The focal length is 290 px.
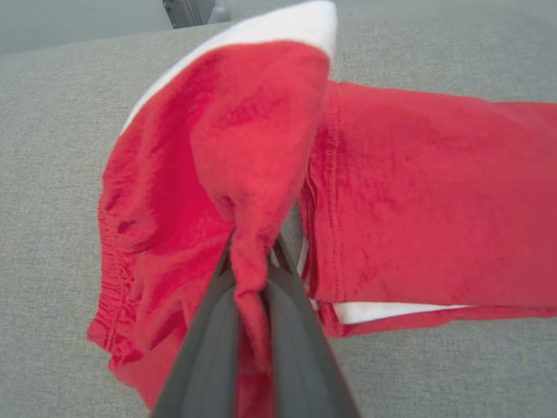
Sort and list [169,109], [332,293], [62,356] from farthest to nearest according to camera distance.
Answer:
[62,356], [332,293], [169,109]

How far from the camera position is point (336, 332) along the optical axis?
18.0 cm

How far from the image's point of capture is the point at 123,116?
0.250 m

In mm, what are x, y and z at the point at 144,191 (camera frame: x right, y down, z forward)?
(-58, -7, 117)

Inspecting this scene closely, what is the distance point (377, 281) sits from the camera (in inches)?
6.64

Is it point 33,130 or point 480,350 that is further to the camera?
point 33,130

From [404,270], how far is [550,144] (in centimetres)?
13.1

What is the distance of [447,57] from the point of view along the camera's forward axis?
10.61 inches

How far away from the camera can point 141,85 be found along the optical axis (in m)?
0.266

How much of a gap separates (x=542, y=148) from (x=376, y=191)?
10.9cm

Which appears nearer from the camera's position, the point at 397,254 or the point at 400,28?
the point at 397,254

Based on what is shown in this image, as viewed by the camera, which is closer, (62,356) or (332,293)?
(332,293)

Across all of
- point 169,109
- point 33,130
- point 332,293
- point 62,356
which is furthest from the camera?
point 33,130

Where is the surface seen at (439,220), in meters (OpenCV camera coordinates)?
(0.097, 0.007, 0.184)

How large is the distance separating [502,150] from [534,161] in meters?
0.020

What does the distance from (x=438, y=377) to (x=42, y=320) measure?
0.273 m

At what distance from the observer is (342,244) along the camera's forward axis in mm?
173

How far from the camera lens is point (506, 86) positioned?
255 millimetres

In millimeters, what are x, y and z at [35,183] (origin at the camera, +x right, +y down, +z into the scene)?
(-216, -23, 228)

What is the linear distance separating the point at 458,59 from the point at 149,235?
0.298 metres

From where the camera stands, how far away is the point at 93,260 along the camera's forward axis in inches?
7.99

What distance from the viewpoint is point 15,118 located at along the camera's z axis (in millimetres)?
259

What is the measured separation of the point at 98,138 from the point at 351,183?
0.221 metres
